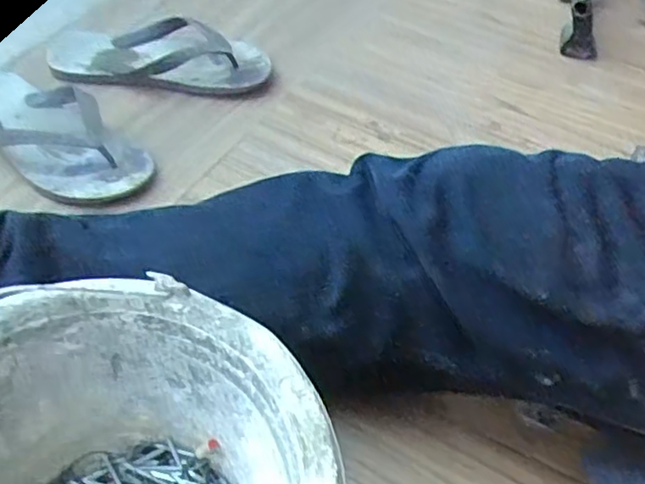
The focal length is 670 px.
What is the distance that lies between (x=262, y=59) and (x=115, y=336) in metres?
0.428

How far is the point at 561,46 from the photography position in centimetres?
80.7

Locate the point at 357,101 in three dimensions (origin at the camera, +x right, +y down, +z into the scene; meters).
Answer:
(0.038, -0.154, 0.733)

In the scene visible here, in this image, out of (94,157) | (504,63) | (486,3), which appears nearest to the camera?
(94,157)

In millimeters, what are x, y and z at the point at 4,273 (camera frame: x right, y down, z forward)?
(-221, 22, 465)

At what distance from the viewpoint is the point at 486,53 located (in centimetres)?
80.3

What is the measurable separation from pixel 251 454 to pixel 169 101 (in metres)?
0.437

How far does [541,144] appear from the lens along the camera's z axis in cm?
72.0

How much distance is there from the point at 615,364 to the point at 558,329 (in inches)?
1.53

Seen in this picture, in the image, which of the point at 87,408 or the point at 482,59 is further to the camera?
the point at 482,59

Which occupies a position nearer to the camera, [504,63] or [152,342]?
[152,342]

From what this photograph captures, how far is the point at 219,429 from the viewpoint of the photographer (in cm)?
41.8

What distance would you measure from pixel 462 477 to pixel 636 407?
0.140 meters

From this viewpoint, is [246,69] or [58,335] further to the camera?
[246,69]

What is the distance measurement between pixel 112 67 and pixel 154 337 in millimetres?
442

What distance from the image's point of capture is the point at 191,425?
1.420ft

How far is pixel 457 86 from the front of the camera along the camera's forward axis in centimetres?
76.2

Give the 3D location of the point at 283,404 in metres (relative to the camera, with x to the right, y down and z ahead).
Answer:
(-0.020, 0.085, 0.348)

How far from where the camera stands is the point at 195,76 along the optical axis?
2.381 feet

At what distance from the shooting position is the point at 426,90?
2.472ft

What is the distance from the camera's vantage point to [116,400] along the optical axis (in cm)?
42.9

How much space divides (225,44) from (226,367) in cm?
46.5

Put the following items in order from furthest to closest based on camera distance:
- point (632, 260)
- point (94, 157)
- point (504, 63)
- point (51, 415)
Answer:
point (504, 63), point (94, 157), point (51, 415), point (632, 260)
